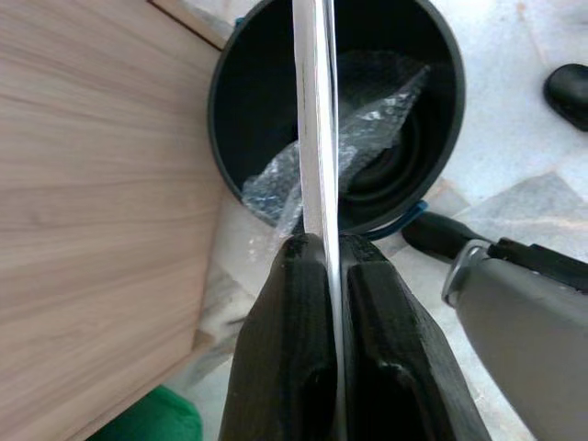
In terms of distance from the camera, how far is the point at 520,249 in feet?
1.146

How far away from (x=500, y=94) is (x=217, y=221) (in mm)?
559

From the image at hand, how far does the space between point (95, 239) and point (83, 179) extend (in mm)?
76

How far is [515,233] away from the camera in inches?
23.43

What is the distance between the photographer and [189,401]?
840mm

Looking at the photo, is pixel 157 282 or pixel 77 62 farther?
pixel 157 282

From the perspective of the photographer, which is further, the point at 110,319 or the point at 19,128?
the point at 110,319

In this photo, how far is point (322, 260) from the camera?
0.078m

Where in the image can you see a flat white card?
(318, 138)

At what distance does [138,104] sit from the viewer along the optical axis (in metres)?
0.450

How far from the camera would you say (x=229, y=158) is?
443mm

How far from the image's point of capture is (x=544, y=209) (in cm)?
58.2

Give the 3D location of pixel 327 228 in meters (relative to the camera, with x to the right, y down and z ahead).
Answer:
(0.007, 0.002, 0.085)

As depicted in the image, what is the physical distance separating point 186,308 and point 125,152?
349 millimetres

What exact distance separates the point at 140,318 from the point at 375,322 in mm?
571

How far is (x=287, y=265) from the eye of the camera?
7.3 cm

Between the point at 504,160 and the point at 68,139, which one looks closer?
the point at 68,139

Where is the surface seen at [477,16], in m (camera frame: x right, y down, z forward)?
(0.296, -0.328, 0.606)
